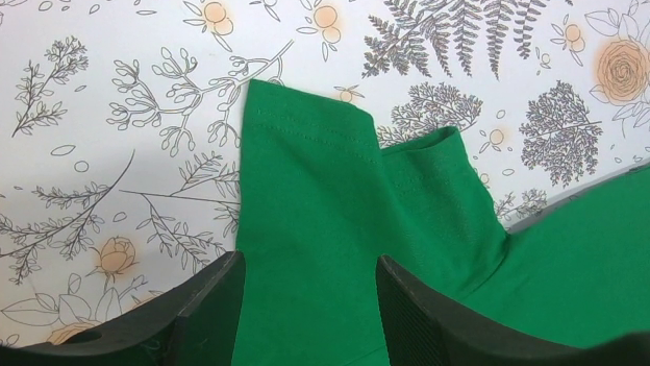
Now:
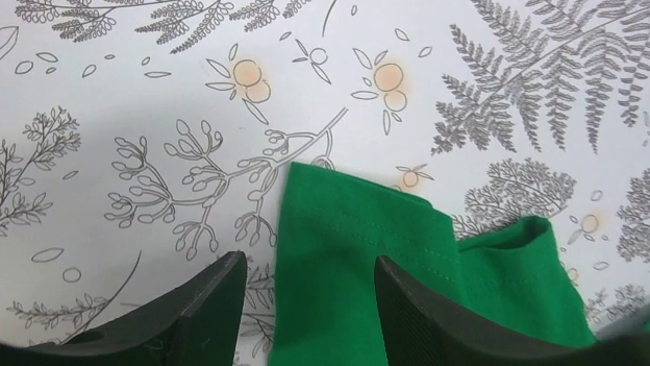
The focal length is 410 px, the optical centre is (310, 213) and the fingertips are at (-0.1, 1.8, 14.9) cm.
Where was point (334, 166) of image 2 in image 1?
[285, 84]
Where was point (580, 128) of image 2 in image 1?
[484, 59]
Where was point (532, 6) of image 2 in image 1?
out of view
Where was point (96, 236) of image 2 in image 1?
[100, 136]
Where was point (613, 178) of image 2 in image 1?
[513, 100]
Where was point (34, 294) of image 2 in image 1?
[53, 180]
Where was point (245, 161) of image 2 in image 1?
[214, 80]
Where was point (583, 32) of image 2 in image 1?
out of view
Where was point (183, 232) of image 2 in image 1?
[167, 134]
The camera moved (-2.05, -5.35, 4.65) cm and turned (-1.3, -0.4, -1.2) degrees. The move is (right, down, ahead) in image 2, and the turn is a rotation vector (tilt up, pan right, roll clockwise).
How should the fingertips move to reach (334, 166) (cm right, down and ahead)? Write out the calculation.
In image 1: (285, 84)
Lens distortion: small
Without the rotation = (285, 84) rotated by (1.3, 0.4, 1.2) degrees = (291, 73)
Disparity in y = 73 − 166 = -93 px
Pixels from centre = 73 − 213 = -140 px
Depth = (focal length × move down − pixels from centre × move ahead) ÷ disparity = (410 × (-5.35) − (-140) × 4.65) ÷ (-93) = (-2193.5 − (-651)) ÷ (-93) = -1542.5 ÷ (-93) = 16.6 cm
Right of the camera = (x − centre x) × depth ÷ focal length = (334 − 310) × 16.6 ÷ 410 = 1.0 cm
Down from the camera = (y − centre y) × depth ÷ focal length = (166 − 213) × 16.6 ÷ 410 = -1.9 cm
From the fingertips = (right, down, depth) − fingertips = (1.0, -1.9, 16.6) − (-0.1, 1.8, 14.9) = (1.1, -3.7, 1.7) cm
Between the fingers? no
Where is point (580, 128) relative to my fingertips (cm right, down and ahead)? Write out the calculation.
In image 1: (484, 59)
Lens distortion: small
Without the rotation = (484, 59) rotated by (1.3, 0.4, 1.2) degrees = (492, 52)
Disparity in x = 492 − 580 = -88 px
Pixels from centre = 492 − 310 = 182 px
Depth = (focal length × move right − pixels from centre × move ahead) ÷ disparity = (410 × (-2.05) − 182 × 4.65) ÷ (-88) = (-840.5 − 846.3) ÷ (-88) = -1686.8 ÷ (-88) = 19.2 cm
Right of the camera ≈ 12.8 cm
Down from the camera ≈ -4.0 cm
From the fingertips = (right, down, depth) − fingertips = (12.8, -4.0, 19.2) − (-0.1, 1.8, 14.9) = (12.9, -5.8, 4.3) cm
Between the fingers? no
